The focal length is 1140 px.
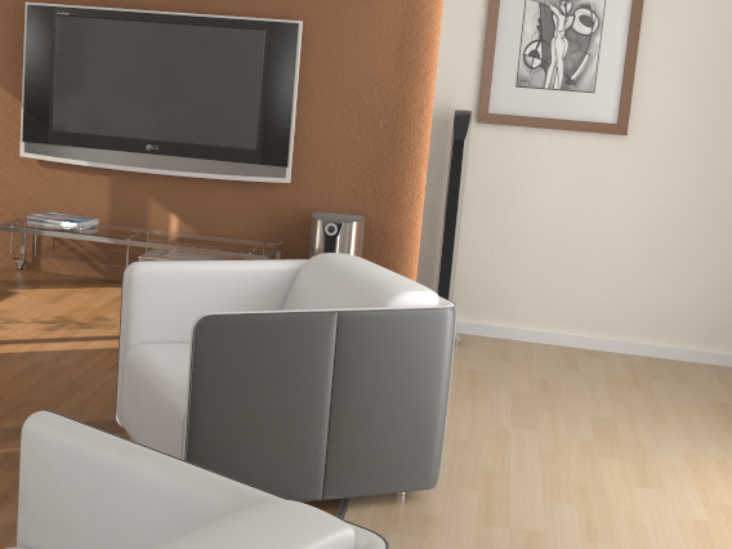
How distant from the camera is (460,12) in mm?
5804

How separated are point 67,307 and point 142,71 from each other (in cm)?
139

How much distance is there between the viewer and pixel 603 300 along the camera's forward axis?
5988 mm

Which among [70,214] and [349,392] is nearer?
[349,392]

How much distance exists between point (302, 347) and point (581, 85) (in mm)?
2904

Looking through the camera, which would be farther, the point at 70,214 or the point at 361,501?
the point at 70,214

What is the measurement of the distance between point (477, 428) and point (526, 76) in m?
2.04

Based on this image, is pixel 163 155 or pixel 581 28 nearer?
pixel 581 28

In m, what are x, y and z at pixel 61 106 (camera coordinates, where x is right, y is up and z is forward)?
(-1.73, 0.95, 6.32)

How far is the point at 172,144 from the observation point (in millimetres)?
6277

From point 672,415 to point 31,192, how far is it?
3.73 m

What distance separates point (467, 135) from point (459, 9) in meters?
0.66

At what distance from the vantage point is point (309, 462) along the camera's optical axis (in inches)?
140

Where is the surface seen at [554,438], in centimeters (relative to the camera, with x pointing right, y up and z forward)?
(73, -64, 458)

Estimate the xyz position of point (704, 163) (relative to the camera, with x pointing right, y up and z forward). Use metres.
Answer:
(1.65, 0.55, 5.80)

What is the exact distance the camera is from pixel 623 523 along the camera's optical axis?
3.82 metres

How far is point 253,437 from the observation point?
3.43 metres

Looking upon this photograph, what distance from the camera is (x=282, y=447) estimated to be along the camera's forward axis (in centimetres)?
349

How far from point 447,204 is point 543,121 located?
640 mm

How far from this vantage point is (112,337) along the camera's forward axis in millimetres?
5371

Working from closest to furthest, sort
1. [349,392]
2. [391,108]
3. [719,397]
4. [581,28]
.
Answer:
[349,392] → [719,397] → [581,28] → [391,108]

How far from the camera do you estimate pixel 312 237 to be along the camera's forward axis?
608cm

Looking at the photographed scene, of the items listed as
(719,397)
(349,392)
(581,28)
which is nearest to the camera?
(349,392)
